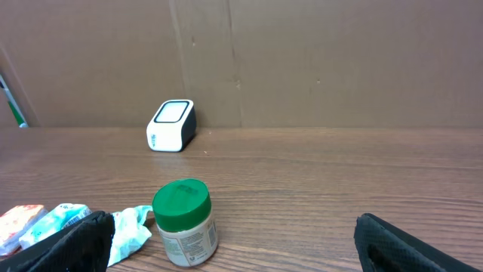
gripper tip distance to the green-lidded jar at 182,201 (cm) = 19.6
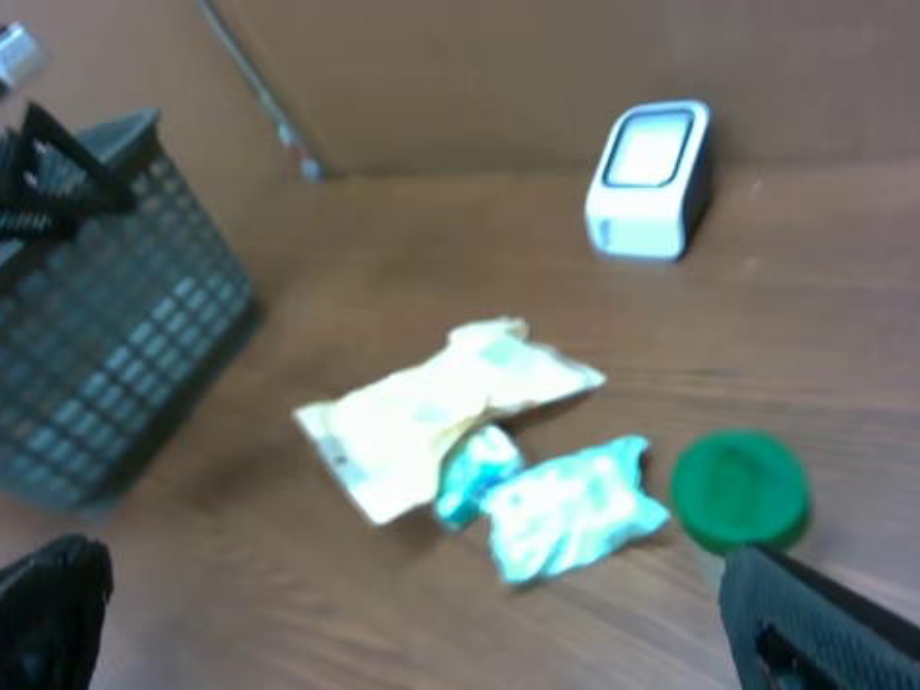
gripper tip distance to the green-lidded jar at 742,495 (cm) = 27.2
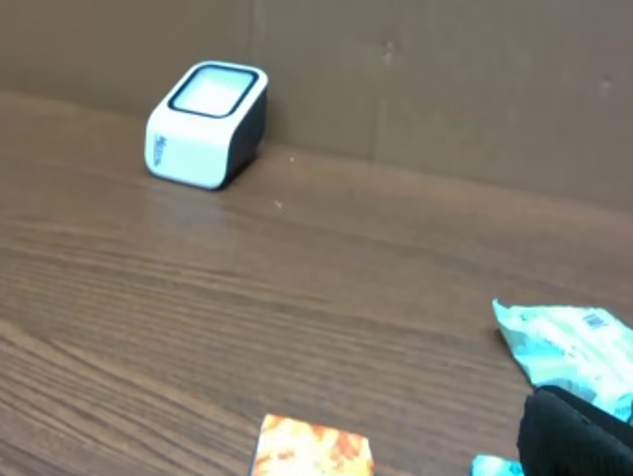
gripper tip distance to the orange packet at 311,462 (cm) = 19.7
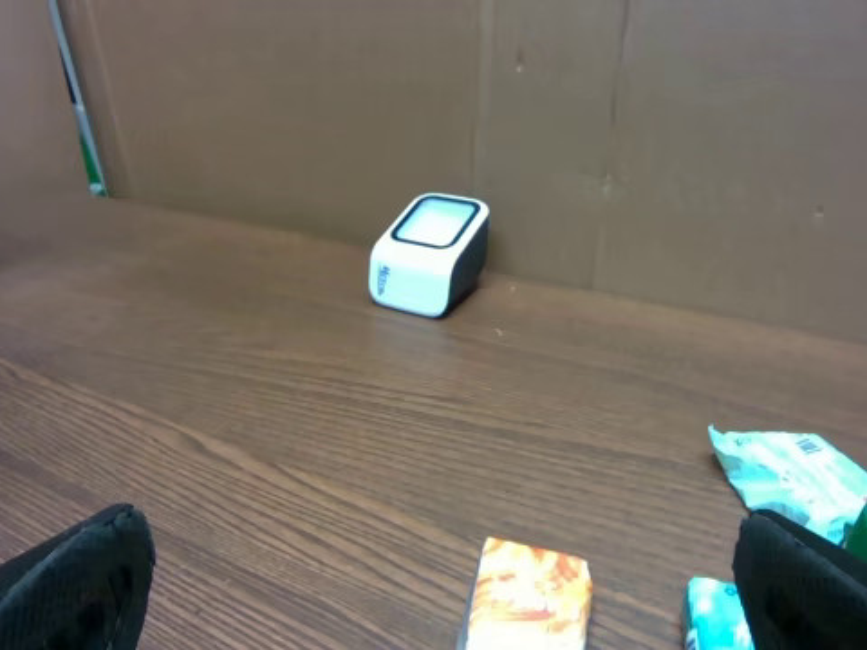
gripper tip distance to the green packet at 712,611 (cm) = 22.2
